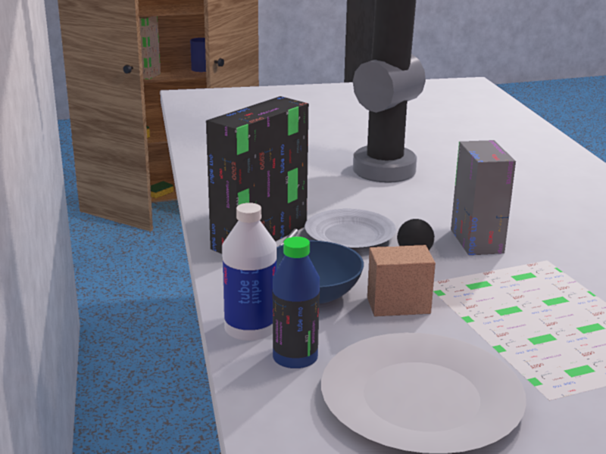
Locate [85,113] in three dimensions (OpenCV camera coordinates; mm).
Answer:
(-702, -369, 2839)

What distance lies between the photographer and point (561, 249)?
4.481 ft

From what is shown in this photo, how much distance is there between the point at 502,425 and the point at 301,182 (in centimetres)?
56.7

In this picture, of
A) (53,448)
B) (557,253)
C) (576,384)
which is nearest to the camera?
(576,384)

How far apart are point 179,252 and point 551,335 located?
5.819ft

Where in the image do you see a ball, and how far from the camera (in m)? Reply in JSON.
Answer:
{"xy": [416, 234], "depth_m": 1.305}

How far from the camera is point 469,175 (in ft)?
4.33

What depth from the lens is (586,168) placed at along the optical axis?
1.69 metres

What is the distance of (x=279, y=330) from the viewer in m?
1.05

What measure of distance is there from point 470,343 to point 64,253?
3.938 feet

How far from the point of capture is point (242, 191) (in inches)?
50.30

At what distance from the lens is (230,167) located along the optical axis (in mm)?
1259

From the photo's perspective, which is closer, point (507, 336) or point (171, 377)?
point (507, 336)

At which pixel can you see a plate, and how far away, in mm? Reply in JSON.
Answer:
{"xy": [351, 228], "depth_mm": 1416}

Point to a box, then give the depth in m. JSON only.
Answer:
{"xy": [482, 197], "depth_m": 1.302}

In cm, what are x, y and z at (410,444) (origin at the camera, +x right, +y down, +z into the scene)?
(11.3, 22.7, 91.5)

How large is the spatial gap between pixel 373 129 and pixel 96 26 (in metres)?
1.39

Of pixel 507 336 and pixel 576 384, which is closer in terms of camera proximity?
pixel 576 384

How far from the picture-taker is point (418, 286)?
1.16 m

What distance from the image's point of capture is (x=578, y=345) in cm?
111.6
